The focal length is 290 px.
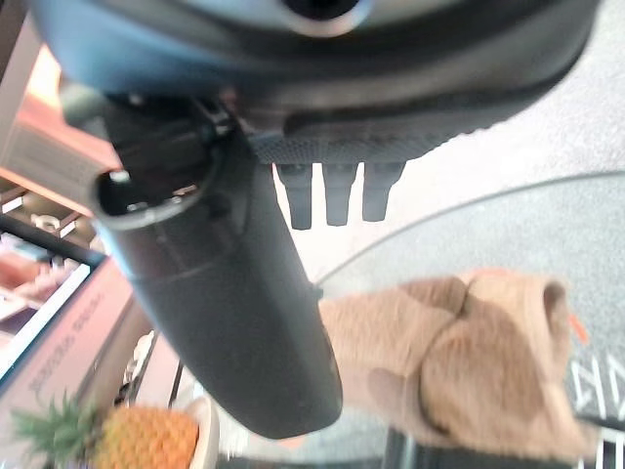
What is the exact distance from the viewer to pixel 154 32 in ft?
0.134

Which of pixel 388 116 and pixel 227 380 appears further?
pixel 227 380

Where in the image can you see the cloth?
(470, 362)

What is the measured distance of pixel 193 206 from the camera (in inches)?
2.05

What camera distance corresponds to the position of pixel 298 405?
0.087 metres

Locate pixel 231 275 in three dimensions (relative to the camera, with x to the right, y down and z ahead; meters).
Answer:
(-0.016, 0.006, 0.061)

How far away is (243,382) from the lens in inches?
3.05

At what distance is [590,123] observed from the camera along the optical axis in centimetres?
54.1

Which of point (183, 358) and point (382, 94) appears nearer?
point (382, 94)

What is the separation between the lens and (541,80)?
0.048 m

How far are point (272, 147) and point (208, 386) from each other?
0.207 feet

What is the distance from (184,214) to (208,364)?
0.133 feet

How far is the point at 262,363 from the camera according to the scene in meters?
0.075

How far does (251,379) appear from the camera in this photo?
0.077m

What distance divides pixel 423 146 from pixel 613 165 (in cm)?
64.1

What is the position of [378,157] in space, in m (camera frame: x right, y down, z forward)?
(0.016, -0.021, 0.070)
